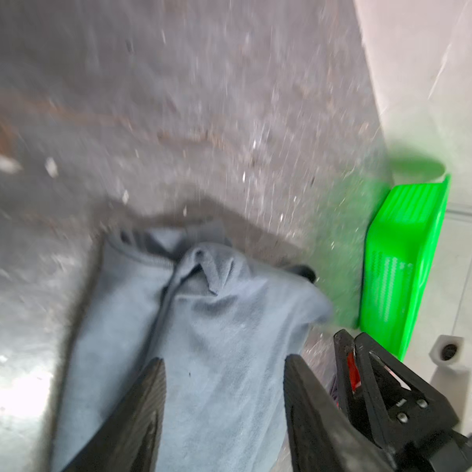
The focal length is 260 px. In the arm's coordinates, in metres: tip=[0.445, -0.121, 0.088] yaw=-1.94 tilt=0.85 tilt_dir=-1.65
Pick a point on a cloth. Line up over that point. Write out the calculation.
Cloth: at (187, 303)
Going straight down, the gripper lands at: (134, 313)
Error right in the image ≈ 0.027 m
Error up in the image ≈ -0.003 m
Image right, in the arm's axes = (cos(yaw), sin(yaw)) = (cos(-1.94), sin(-1.94)) = (-0.361, -0.933)
Image up, in the arm's axes = (-sin(yaw), cos(yaw)) = (0.933, -0.361)
Move = error right · image right + error up · image up = 0.027 · (-0.361, -0.933) + (-0.003) · (0.933, -0.361) = (-0.013, -0.024) m
New position = tip + move = (0.445, -0.121) + (-0.013, -0.024) = (0.432, -0.145) m
Length of the move = √((-0.013)² + (-0.024)²) = 0.027 m
Lined up already (within 0.02 m)? 0.027 ≥ 0.02, so no
